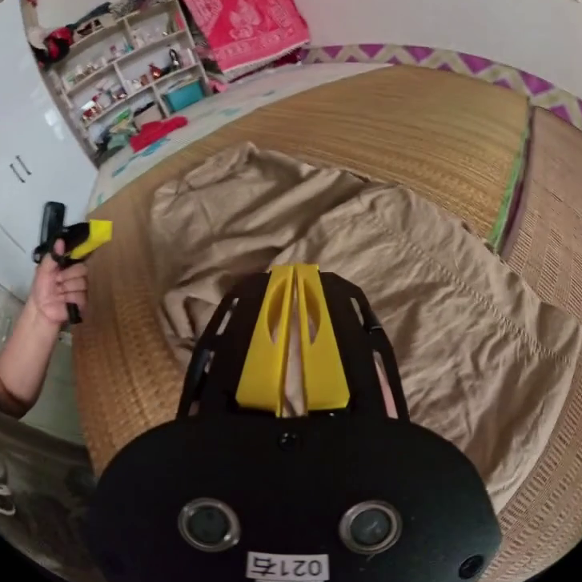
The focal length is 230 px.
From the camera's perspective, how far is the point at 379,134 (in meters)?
0.525

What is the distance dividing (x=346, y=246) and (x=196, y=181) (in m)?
0.513

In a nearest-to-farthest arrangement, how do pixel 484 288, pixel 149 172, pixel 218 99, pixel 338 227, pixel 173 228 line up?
1. pixel 484 288
2. pixel 338 227
3. pixel 173 228
4. pixel 149 172
5. pixel 218 99

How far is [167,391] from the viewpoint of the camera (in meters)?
0.314

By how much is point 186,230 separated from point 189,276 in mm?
155

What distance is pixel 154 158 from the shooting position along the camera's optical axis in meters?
0.897

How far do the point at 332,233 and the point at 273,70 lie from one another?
250.3 cm

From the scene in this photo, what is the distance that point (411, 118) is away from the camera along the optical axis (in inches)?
21.73

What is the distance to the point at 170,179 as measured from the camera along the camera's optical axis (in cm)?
67.5

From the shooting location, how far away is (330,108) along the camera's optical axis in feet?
2.324

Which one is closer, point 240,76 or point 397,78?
point 397,78

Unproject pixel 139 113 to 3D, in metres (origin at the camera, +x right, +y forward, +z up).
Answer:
(-1.569, 1.547, 1.740)

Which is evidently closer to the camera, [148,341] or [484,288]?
[484,288]

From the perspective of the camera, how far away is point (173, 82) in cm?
155.0

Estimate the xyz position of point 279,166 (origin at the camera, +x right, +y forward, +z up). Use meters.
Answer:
(-0.029, 0.495, 0.299)

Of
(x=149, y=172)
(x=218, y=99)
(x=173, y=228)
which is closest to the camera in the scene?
(x=173, y=228)

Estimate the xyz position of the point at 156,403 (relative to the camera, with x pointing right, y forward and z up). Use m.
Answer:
(-0.215, 0.308, -0.184)

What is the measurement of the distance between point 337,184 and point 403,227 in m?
0.167

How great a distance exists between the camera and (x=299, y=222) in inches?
15.33

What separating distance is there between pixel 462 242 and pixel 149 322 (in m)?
0.561

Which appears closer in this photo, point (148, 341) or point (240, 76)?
point (148, 341)

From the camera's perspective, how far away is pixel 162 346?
0.356 meters

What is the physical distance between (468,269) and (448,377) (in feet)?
0.517
